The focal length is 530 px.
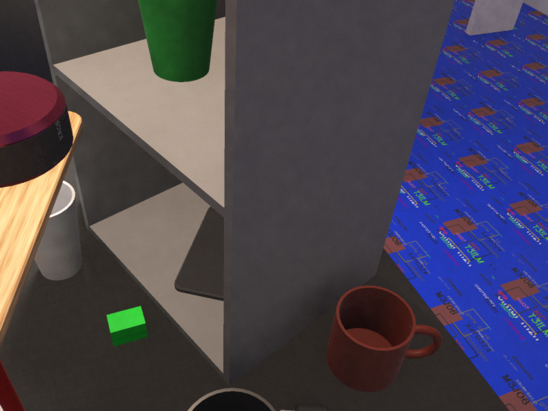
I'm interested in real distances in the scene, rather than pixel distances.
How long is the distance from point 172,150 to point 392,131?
0.696ft

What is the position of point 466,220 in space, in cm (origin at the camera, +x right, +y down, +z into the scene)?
(70.6, 5.7, 196.2)

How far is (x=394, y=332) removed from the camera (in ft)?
1.997

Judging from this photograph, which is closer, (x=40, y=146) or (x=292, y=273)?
(x=40, y=146)

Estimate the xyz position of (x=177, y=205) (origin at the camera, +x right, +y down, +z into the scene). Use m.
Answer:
(-0.139, 0.000, 0.769)

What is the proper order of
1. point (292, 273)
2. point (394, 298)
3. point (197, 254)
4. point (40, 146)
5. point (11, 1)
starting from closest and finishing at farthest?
point (40, 146)
point (292, 273)
point (394, 298)
point (197, 254)
point (11, 1)

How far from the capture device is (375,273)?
0.705m

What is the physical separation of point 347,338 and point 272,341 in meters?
0.093

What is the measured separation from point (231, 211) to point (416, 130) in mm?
248

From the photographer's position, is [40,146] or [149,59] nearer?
[40,146]

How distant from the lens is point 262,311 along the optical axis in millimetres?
534

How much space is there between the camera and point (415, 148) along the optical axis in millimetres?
2296

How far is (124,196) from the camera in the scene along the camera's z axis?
2.433ft

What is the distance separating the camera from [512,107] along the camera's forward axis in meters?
2.621

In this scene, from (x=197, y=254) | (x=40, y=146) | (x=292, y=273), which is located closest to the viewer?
(x=40, y=146)

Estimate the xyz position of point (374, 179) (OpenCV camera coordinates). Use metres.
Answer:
(0.103, -0.027, 0.550)

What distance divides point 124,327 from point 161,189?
25.1 centimetres

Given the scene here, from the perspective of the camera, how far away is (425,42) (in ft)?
1.554

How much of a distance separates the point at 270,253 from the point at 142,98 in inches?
7.98

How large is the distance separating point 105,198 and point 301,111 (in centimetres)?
40.9

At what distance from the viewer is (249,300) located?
19.80 inches

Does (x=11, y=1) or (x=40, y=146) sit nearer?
(x=40, y=146)

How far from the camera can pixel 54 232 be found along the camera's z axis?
1.989ft
